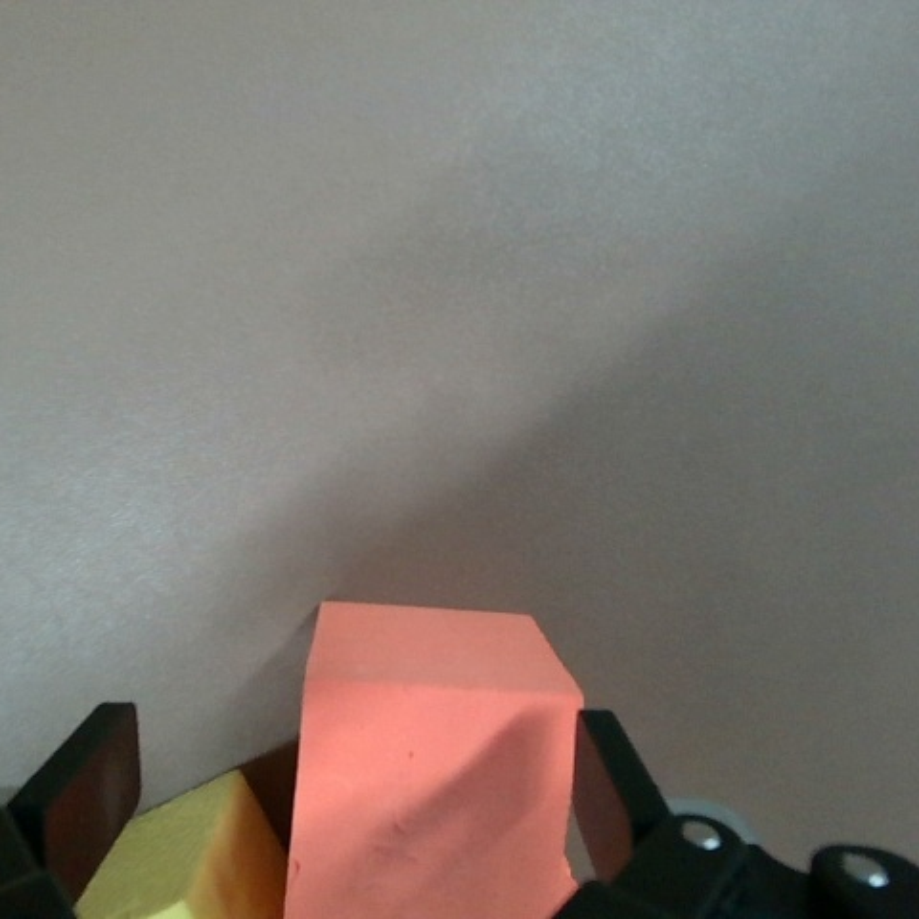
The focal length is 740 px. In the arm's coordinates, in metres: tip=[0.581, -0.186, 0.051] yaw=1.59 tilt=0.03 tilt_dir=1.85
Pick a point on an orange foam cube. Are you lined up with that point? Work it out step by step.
Orange foam cube: at (427, 764)
Going straight down, the gripper lands at: (357, 748)
Offset right in the picture ≈ 0.015 m
Offset up in the picture ≈ -0.002 m
Picture right, in the arm's axes = (cos(yaw), sin(yaw)) = (cos(1.59), sin(1.59)) = (-0.019, 1.000)
Picture up, in the arm's axes = (-sin(yaw), cos(yaw)) = (-1.000, -0.019)
Move = offset right × picture right + offset up × picture up = 0.015 × (-0.019, 1.000) + (-0.002) × (-1.000, -0.019) = (0.002, 0.015) m
Target = tip + move = (0.581, -0.186) + (0.002, 0.015) = (0.583, -0.171) m
Length of the move = √(0.002² + 0.015²) = 0.015 m
Lined up (within 0.02 m)? 0.015 < 0.02, so yes
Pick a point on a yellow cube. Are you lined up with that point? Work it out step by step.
Yellow cube: at (177, 860)
Going straight down, the gripper lands at: (357, 748)
Offset right in the picture ≈ -0.048 m
Offset up in the picture ≈ -0.037 m
Picture right, in the arm's axes = (cos(yaw), sin(yaw)) = (cos(1.59), sin(1.59)) = (-0.019, 1.000)
Picture up, in the arm's axes = (-sin(yaw), cos(yaw)) = (-1.000, -0.019)
Move = offset right × picture right + offset up × picture up = -0.048 × (-0.019, 1.000) + (-0.037) × (-1.000, -0.019) = (0.038, -0.047) m
Target = tip + move = (0.581, -0.186) + (0.038, -0.047) = (0.619, -0.233) m
Length of the move = √(0.038² + (-0.047)²) = 0.060 m
Lined up (within 0.02 m)? 0.060 ≥ 0.02, so no
